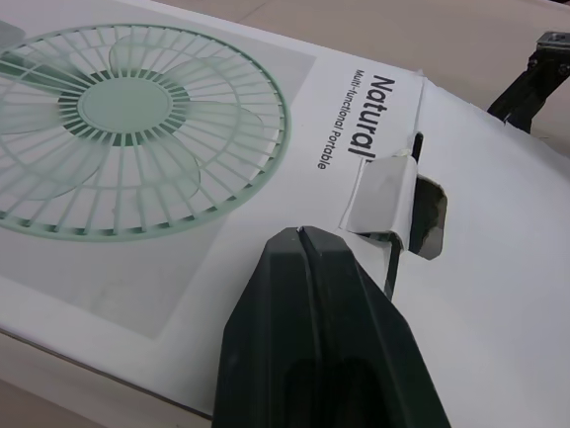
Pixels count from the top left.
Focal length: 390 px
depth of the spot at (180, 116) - 0.125 meters.
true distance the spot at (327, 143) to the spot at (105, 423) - 0.109 meters.
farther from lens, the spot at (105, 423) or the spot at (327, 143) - The spot at (327, 143).
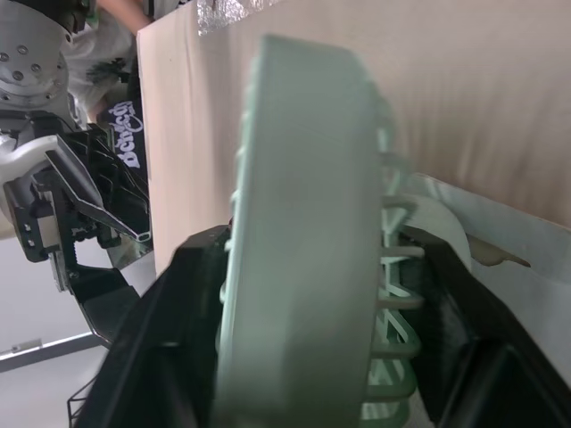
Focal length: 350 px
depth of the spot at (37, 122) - 0.188 meters.
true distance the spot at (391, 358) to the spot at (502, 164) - 0.087 meters.
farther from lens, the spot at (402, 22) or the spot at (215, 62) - The spot at (215, 62).
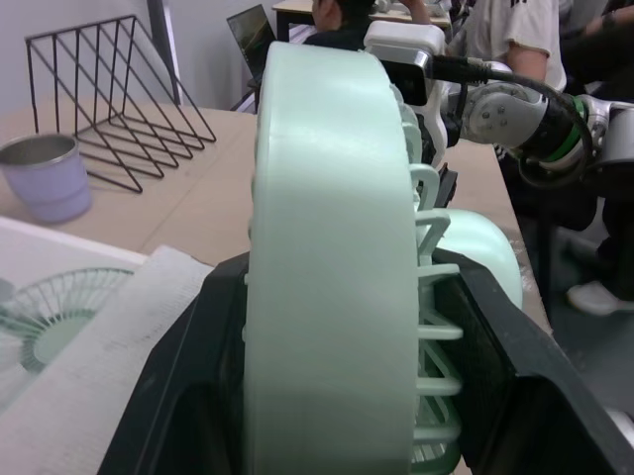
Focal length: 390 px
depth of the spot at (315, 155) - 0.061 meters.
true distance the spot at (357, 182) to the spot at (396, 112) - 0.018 meters.
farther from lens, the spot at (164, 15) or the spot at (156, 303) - The spot at (164, 15).
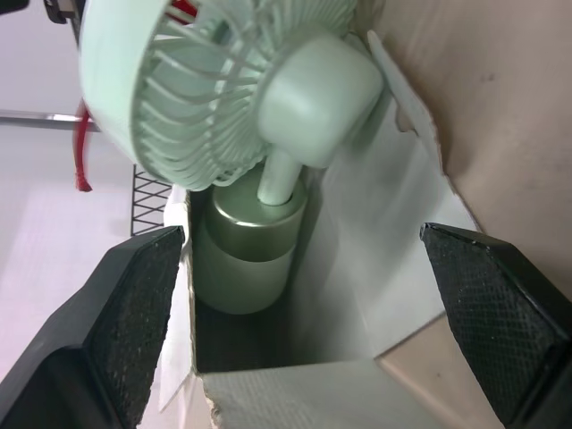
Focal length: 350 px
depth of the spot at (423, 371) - 0.122 meters.
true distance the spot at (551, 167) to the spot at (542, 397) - 0.051 meters.
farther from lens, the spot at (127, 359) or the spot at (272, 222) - The spot at (272, 222).
